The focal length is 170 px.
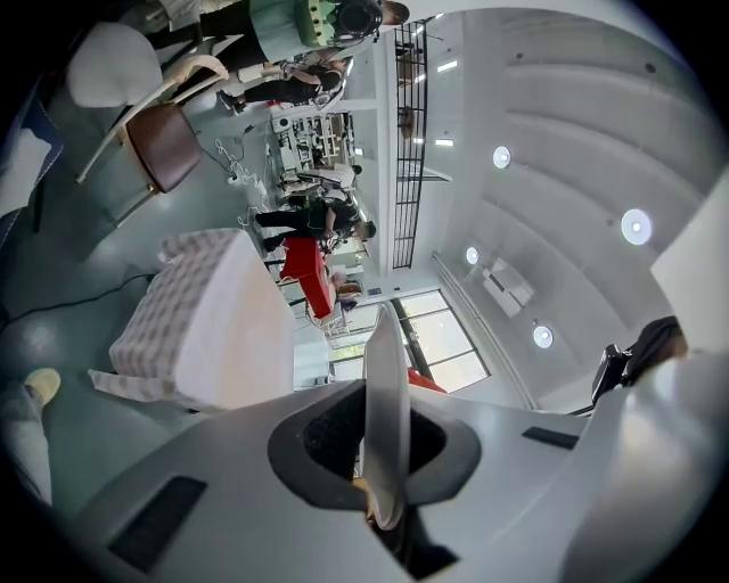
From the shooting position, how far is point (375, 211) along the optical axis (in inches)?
198.69

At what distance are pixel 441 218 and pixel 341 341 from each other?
5.203 m

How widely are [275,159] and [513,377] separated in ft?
24.364

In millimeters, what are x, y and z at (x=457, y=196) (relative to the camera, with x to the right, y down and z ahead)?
(2934, -3166, 4820)

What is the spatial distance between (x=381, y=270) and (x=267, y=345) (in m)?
5.690

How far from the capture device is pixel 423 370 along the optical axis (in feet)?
13.708

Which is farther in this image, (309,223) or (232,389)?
(309,223)

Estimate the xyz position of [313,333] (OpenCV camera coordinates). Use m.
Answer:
(-1.231, 0.920, 3.832)

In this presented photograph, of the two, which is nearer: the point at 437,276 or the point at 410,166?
the point at 410,166

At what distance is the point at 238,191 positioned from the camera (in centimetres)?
148.7

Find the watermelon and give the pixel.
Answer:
[427, 384]

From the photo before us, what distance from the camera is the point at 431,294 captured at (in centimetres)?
599.1

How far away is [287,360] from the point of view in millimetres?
785

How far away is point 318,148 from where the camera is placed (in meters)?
3.463

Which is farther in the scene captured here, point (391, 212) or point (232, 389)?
point (391, 212)

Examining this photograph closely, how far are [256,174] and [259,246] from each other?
1.164m

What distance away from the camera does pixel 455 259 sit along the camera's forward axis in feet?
21.264

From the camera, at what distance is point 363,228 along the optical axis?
207.4cm

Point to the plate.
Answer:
(386, 377)
